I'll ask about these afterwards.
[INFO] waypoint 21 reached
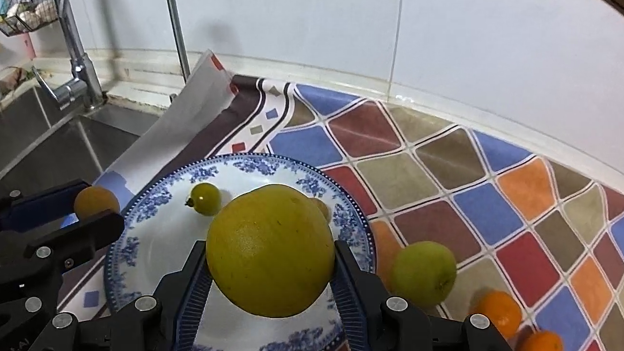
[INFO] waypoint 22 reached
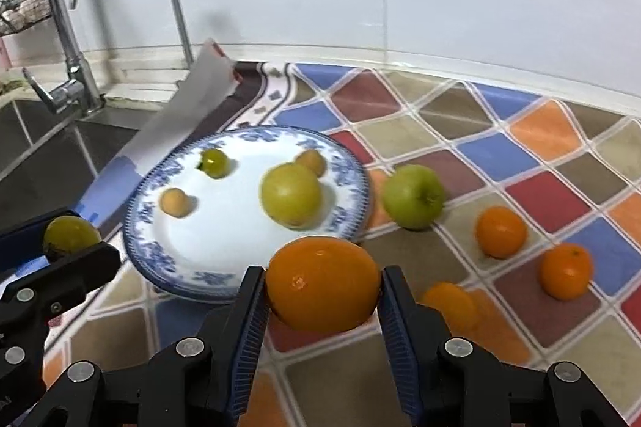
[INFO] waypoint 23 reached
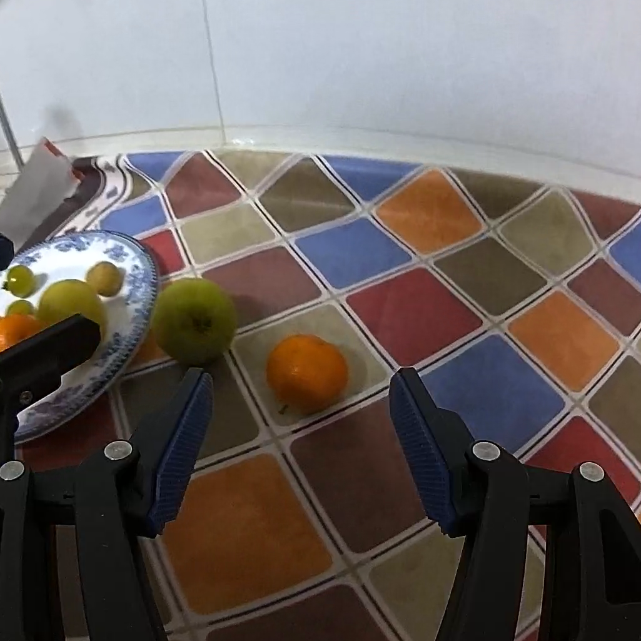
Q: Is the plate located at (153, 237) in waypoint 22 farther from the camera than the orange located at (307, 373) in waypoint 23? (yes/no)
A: Yes.
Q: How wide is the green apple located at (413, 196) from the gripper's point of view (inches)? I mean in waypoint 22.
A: 2.0 inches.
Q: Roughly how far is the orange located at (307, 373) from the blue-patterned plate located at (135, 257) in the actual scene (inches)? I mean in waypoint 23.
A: 7.3 inches.
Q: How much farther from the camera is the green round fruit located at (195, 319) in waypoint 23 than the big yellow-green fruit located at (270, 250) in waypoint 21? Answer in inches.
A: 4.1 inches.
